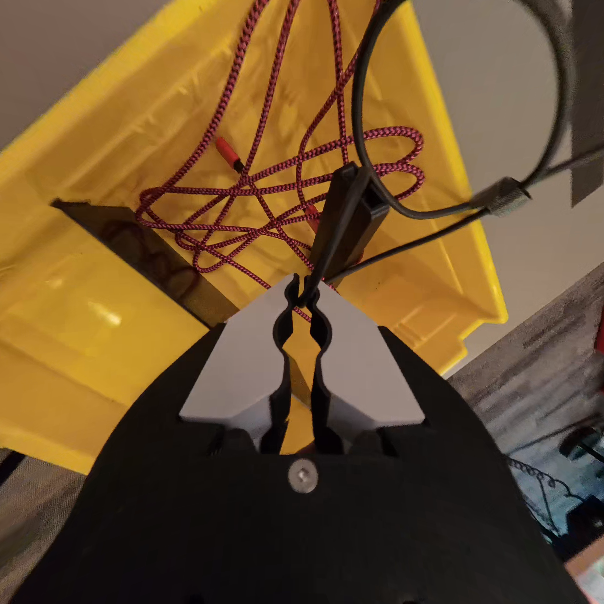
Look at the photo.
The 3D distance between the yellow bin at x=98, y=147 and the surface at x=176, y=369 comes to 88 mm.
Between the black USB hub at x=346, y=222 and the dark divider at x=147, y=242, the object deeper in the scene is the dark divider.
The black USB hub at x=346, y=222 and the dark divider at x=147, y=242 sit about 117 mm from each other.
